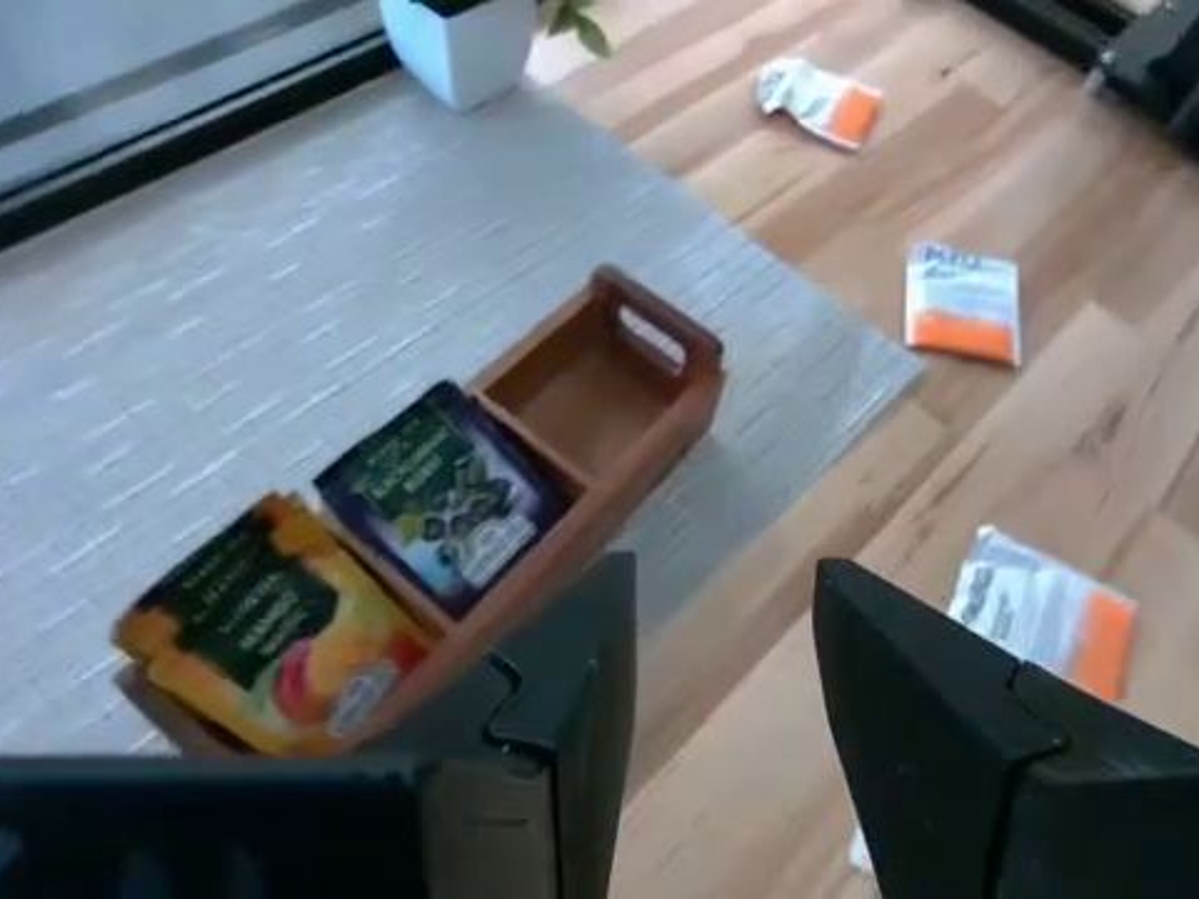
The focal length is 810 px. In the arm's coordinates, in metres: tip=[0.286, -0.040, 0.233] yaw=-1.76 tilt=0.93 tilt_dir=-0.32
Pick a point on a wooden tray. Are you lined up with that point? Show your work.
Wooden tray: pixel (603, 388)
Spot straight below the gripper: (584, 838)
Error right in the picture ≈ -0.005 m, ignoring height (the point only appears right of the landing spot because of the viewpoint)
Error up in the picture ≈ 0.200 m
Picture right, in the arm's axes = (cos(yaw), sin(yaw)) = (cos(-1.76), sin(-1.76)) = (-0.188, -0.982)
Picture up, in the arm's axes = (-sin(yaw), cos(yaw)) = (0.982, -0.188)
Move = error right * picture right + error up * picture up = -0.005 * (-0.188, -0.982) + 0.200 * (0.982, -0.188) = (0.197, -0.033) m
Goal = tip + move = (0.286, -0.040) + (0.197, -0.033) = (0.483, -0.073) m
Distance to move = sqrt(0.197^2 + (-0.033)^2) = 0.200 m
Lined up (within 0.02 m)? 0.200 >= 0.02, so no
